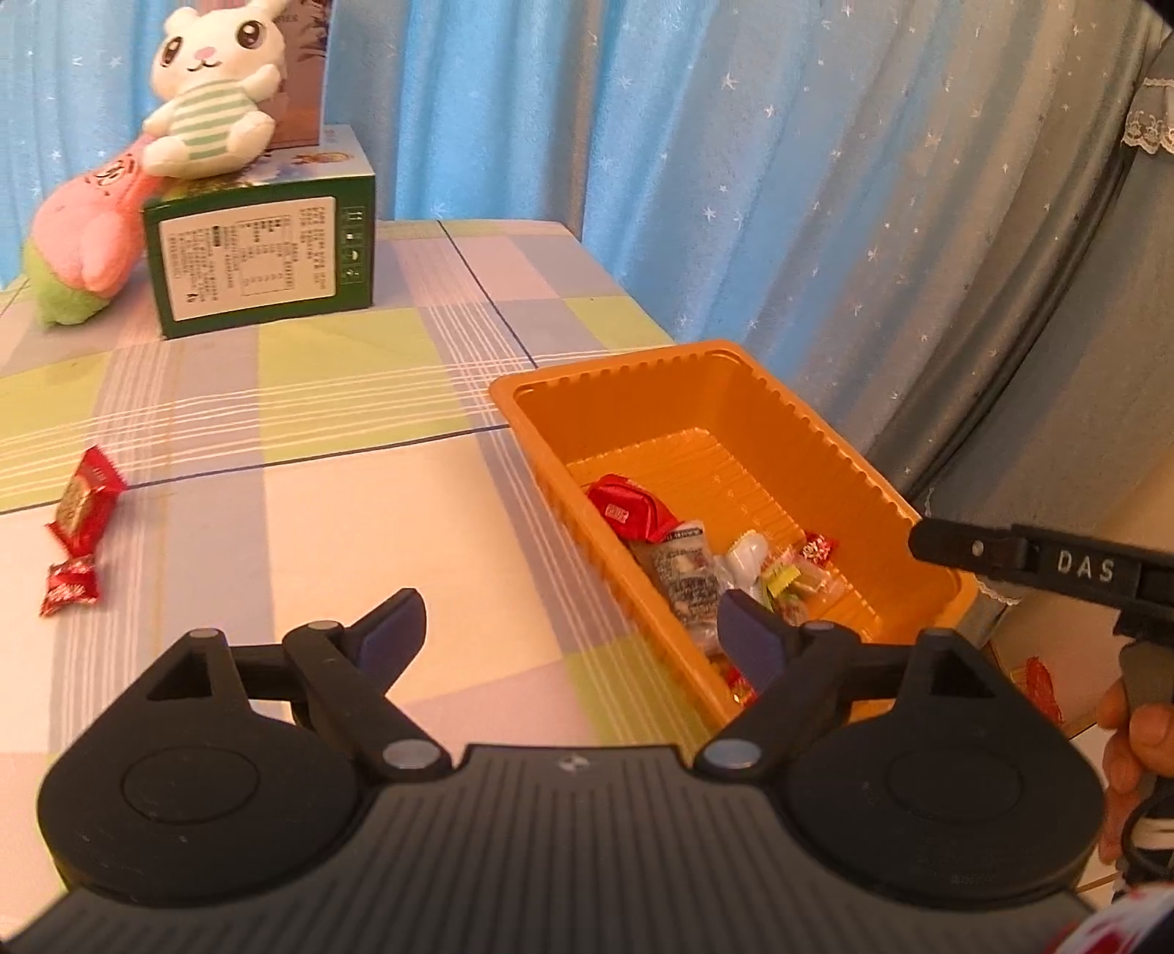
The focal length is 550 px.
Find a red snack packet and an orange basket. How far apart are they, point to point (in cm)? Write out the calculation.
Red snack packet: at (637, 518), depth: about 32.3 cm
Orange basket: at (695, 422), depth: about 43.0 cm
Gap across the image: about 8.8 cm
Depth gap = 43.0 - 32.3 = 10.7 cm
Distance = sqrt(gap across the image^2 + depth gap^2) = sqrt(8.8^2 + 10.7^2) = 13.9 cm
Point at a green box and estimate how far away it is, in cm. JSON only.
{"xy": [275, 240], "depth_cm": 37.7}
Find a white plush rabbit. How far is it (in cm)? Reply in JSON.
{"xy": [221, 61], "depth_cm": 27.8}
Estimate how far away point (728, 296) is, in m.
0.891
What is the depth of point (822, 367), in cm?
102.9
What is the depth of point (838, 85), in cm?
62.1
